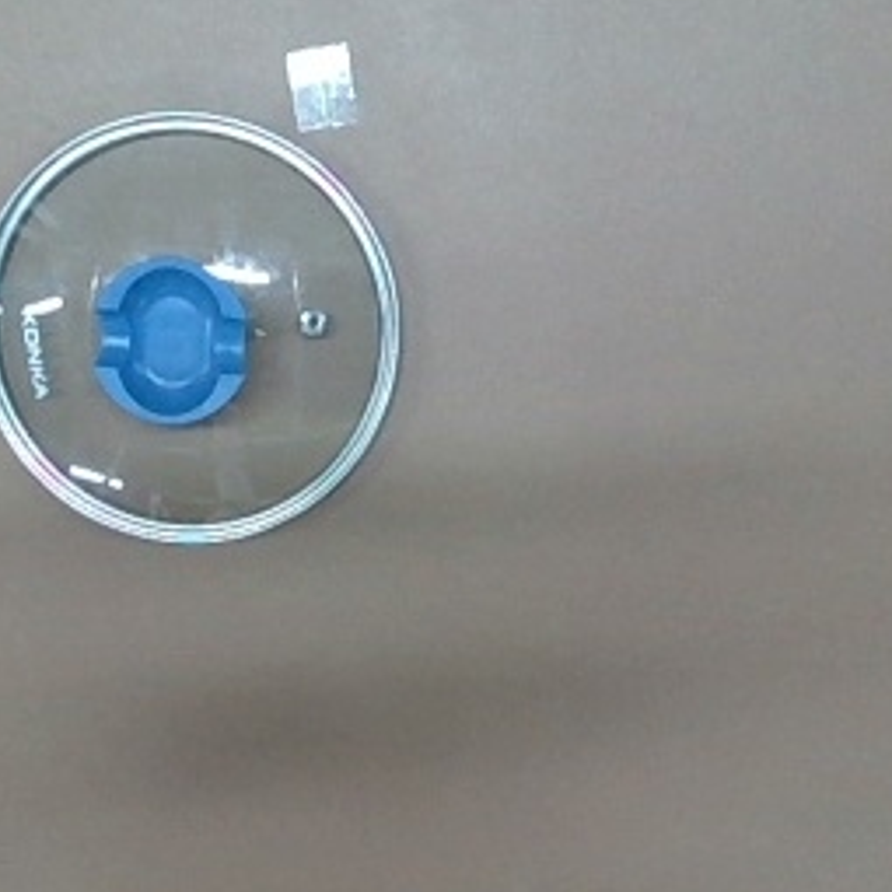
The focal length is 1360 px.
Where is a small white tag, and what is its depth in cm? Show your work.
Position in the image: (323, 78)
Endpoints: (315, 46), (330, 132)
Apparent size = sqrt((330 - 315)**2 + (132 - 46)**2) = 87 px
Actual size ~ 3.3 cm
Distance from the camera = focal length * actual size / apparent size = 1360 * 3.3 / 87 = 51.6 cm
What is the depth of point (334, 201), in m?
0.529
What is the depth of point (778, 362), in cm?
54.8
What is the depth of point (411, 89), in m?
0.524
